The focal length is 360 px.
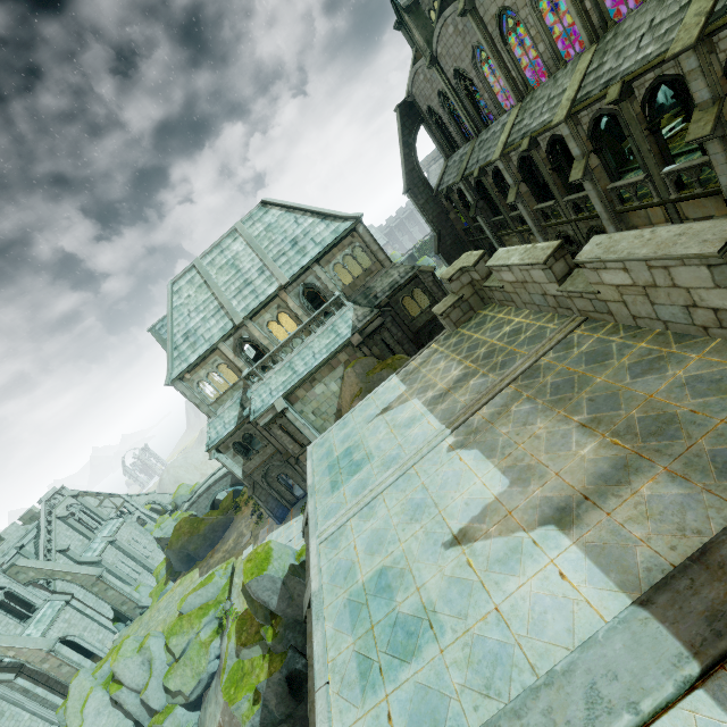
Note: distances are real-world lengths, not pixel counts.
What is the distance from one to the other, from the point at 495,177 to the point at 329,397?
19.8 meters

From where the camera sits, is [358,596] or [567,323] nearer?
[358,596]

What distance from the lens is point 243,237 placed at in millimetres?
28734

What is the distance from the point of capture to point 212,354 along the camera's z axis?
27312mm

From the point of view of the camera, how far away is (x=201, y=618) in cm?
2742

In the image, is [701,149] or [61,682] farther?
[61,682]

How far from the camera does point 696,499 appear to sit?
4410 mm

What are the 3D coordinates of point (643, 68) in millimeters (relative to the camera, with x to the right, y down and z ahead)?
(10598, -11157, 13758)

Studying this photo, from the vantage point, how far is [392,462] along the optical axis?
934 centimetres

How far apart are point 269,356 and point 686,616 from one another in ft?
79.9

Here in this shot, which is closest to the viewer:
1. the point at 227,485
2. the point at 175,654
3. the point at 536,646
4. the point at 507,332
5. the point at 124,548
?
the point at 536,646

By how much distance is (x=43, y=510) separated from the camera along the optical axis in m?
39.2

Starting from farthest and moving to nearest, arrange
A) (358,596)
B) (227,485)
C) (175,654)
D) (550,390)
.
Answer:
(227,485)
(175,654)
(550,390)
(358,596)

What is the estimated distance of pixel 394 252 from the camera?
68625 mm

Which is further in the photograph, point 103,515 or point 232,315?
point 103,515

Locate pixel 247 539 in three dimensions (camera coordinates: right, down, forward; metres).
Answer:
(-10.19, 15.36, 31.81)

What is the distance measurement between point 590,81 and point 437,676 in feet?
74.8

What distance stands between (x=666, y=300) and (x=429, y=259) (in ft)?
203

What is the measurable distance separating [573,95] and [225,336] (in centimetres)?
2483

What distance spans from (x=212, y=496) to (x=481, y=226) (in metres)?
48.3

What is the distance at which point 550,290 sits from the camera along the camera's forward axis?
903 centimetres

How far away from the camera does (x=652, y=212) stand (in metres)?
17.5

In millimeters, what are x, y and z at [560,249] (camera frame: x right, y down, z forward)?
(4545, -2633, 8383)
